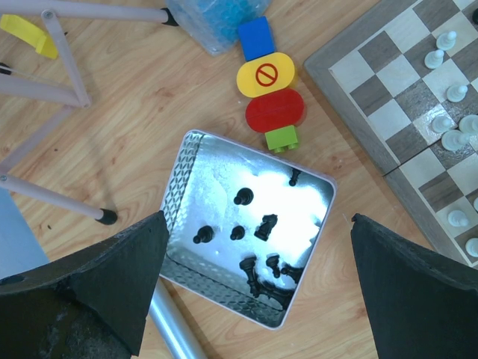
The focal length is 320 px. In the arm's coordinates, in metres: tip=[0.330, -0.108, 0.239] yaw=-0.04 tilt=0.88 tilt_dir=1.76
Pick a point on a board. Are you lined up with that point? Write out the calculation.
Board: at (385, 93)
Where the gripper would land if it went straight down: (311, 191)
Gap right in the picture ≈ 0.073 m
Gap up in the picture ≈ 0.101 m
Picture right, in the arm's axes = (cos(yaw), sin(yaw)) = (cos(-0.04), sin(-0.04)) = (0.999, -0.040)
Picture up, in the arm's axes = (-sin(yaw), cos(yaw)) = (0.040, 0.999)
Move = gap right · picture right + gap up · picture up = 0.073 · (0.999, -0.040) + 0.101 · (0.040, 0.999) = (0.077, 0.098) m
New position = tip + move = (0.330, -0.108) + (0.077, 0.098) = (0.407, -0.010) m
Distance to move = √(0.077² + 0.098²) = 0.125 m
Lined up (within 0.02 m)? 0.125 ≥ 0.02, so no
